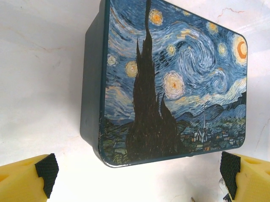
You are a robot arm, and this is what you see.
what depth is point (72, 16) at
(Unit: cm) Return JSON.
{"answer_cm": 16.9}
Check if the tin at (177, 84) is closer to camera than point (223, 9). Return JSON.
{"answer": true}
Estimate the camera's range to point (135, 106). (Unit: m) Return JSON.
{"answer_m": 0.119}
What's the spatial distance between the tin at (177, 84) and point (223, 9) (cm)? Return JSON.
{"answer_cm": 24.8}
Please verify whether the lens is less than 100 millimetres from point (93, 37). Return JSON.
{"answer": false}
